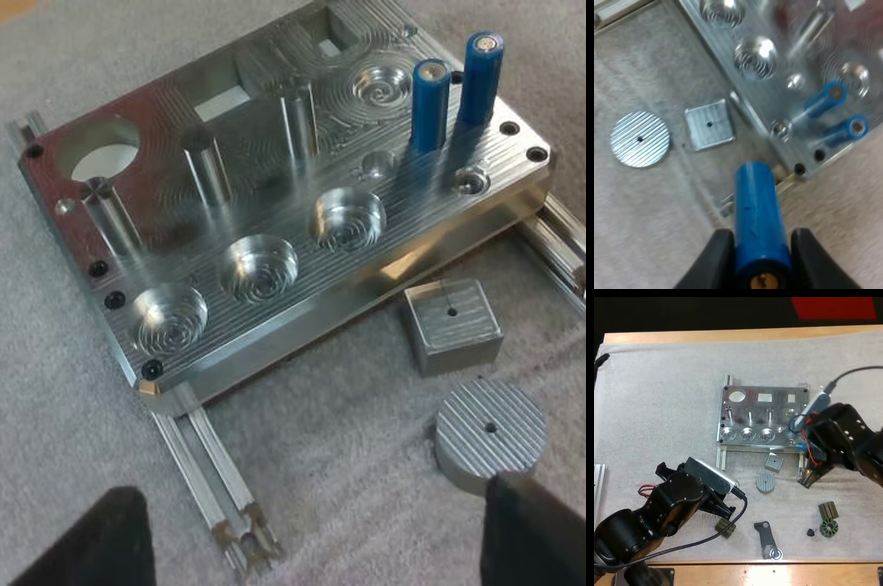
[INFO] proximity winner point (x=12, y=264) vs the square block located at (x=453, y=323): The square block located at (x=453, y=323)
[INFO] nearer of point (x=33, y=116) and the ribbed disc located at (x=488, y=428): The ribbed disc located at (x=488, y=428)
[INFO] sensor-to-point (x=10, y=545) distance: 15 in
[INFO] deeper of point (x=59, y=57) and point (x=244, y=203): Point (x=59, y=57)
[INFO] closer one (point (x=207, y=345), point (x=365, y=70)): Point (x=207, y=345)
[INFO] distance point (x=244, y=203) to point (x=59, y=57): 10 in
